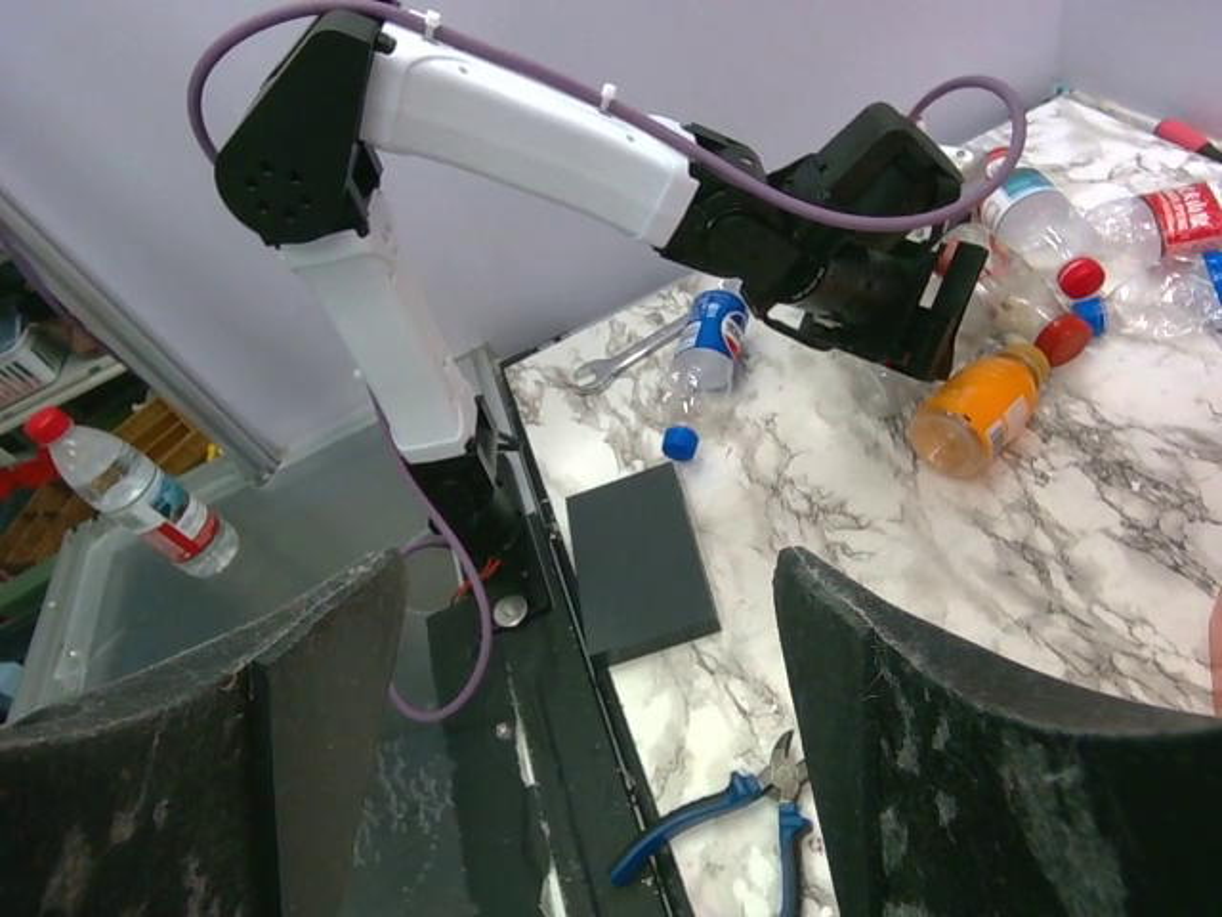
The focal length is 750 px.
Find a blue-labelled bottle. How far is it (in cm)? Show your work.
Pixel: (711, 342)
Opposite edges: (671, 368), (731, 382)
Size in the image = sqrt((731 - 671)^2 + (382 - 368)^2) = 62 px
Actual size: about 5.6 cm
Distance = focal length * actual size / size in the image = 750 * 5.6 / 62 = 67.7 cm
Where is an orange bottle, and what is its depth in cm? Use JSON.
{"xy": [982, 409], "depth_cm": 53.4}
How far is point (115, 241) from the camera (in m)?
0.689
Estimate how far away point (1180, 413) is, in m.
0.547
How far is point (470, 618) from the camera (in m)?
0.644
